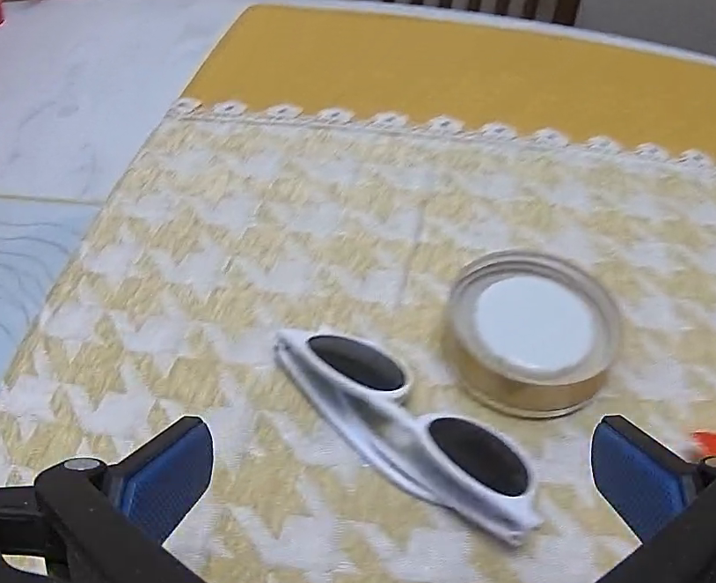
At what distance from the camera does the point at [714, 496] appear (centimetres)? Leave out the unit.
8
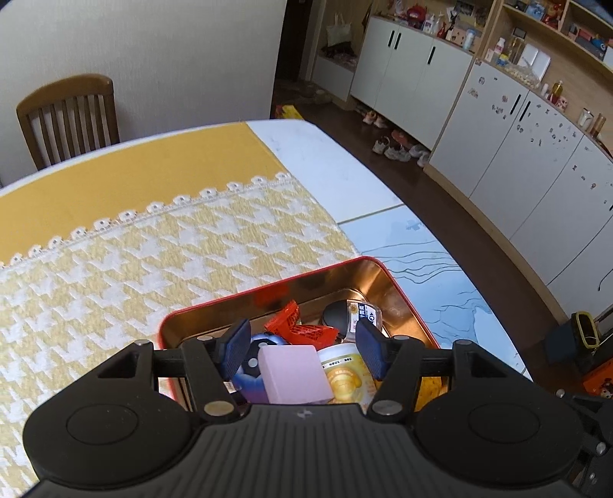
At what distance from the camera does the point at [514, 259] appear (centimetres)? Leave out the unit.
149
